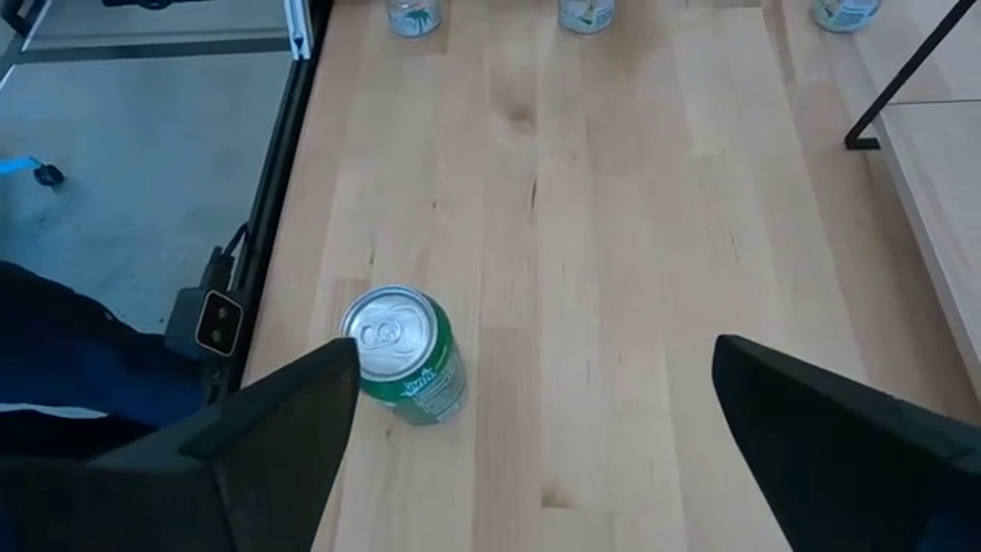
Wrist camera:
Is it a move to the right to line the TCP up with the slim can at (396, 322)?

No.

How far is it, along the gripper's heading, from the fingertips to the slim can at (396, 322)? (in m) A rough figure will do. Digits only.

0.15

